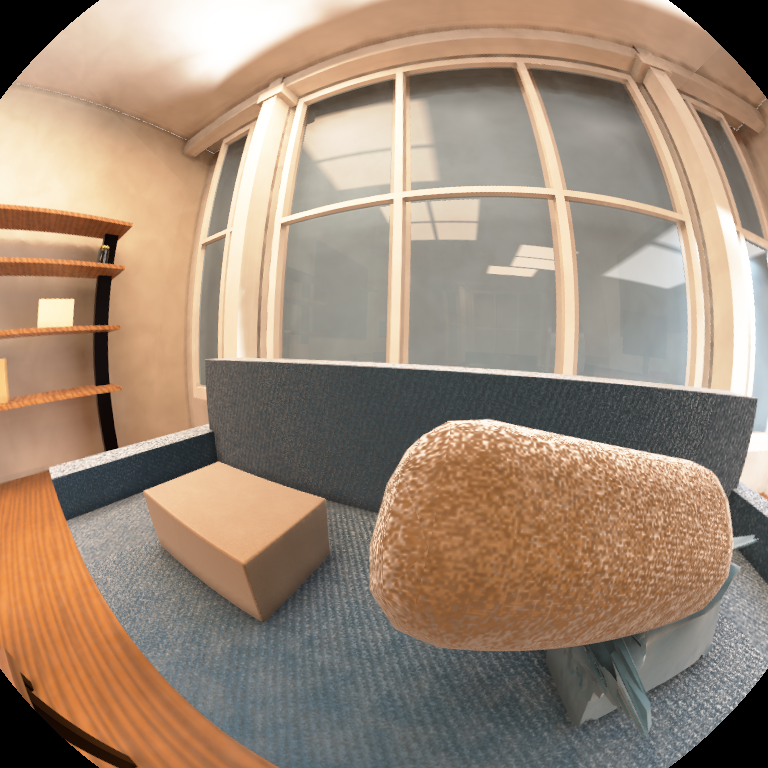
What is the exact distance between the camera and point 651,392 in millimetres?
422

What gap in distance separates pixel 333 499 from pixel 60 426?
251.8 centimetres

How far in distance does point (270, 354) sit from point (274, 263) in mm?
602

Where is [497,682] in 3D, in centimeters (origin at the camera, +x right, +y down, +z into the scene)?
(15.0, 39.6, 21.1)

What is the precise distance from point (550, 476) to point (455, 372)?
0.41m

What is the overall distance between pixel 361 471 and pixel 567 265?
1.27 meters

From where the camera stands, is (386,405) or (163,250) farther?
(163,250)

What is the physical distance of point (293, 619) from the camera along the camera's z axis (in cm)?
33.2

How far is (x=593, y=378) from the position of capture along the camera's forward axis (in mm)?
547

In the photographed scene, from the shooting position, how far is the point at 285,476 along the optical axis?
2.555 ft

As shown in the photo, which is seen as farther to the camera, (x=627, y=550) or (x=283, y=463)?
(x=283, y=463)

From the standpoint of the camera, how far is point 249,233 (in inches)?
60.73

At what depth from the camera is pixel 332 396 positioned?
0.69m

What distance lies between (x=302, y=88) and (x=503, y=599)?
9.475 feet

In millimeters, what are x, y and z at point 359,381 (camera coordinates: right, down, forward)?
(-56, -6, 657)

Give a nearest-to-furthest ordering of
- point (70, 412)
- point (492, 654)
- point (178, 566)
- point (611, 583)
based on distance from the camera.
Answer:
1. point (611, 583)
2. point (492, 654)
3. point (178, 566)
4. point (70, 412)

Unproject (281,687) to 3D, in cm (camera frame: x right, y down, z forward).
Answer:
(-13.1, 38.9, 20.3)

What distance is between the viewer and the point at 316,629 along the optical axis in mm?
319

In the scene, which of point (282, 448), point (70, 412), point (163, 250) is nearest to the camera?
point (282, 448)

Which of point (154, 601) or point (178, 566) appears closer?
point (154, 601)

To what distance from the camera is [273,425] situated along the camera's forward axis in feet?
2.53

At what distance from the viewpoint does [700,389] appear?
0.41 metres

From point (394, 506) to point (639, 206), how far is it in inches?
70.60
